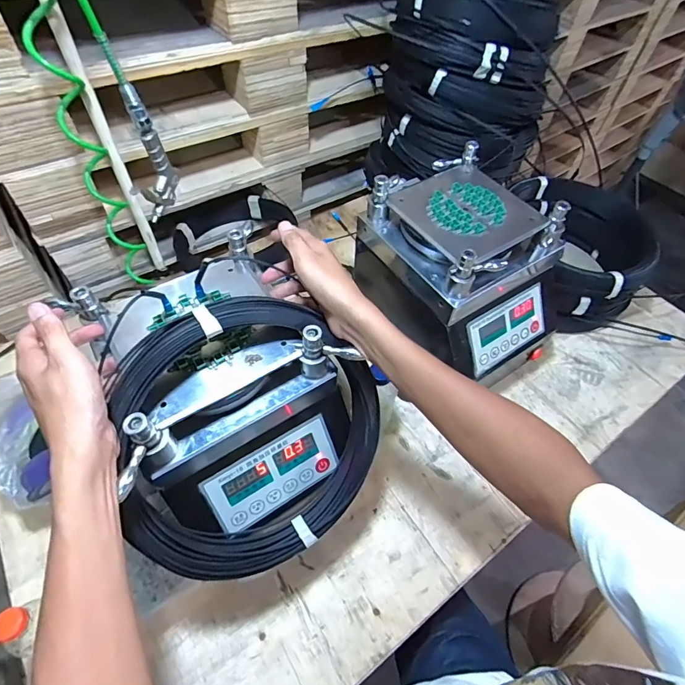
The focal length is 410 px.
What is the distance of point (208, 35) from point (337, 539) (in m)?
0.86

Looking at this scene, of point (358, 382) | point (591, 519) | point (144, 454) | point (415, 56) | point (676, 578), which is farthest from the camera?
point (415, 56)

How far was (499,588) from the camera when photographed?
1267mm

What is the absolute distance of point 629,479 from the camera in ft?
4.52

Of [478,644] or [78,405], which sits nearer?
[78,405]

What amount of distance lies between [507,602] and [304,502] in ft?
3.58

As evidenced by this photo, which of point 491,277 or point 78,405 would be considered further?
point 491,277

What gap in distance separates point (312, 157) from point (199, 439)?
78.3 cm

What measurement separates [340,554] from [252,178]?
772mm

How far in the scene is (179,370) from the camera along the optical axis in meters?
0.42

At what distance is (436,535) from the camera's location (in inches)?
23.22

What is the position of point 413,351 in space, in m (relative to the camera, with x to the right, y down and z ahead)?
(0.068, 0.008, 0.393)

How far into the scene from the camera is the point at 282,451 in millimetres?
488

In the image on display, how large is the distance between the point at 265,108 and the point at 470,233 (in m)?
0.53

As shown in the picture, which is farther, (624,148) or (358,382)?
(624,148)

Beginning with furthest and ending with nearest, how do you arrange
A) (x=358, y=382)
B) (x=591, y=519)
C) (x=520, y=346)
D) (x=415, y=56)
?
(x=415, y=56) > (x=520, y=346) > (x=358, y=382) > (x=591, y=519)

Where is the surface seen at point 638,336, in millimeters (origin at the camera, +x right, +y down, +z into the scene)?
(567, -12, 777)

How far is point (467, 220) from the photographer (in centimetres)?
55.5

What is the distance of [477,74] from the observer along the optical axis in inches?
27.72

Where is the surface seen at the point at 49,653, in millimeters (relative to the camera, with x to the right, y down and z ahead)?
(-185, 197, 271)

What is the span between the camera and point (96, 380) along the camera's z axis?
34.8 centimetres

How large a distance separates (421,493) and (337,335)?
324 mm

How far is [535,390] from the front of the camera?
0.73m
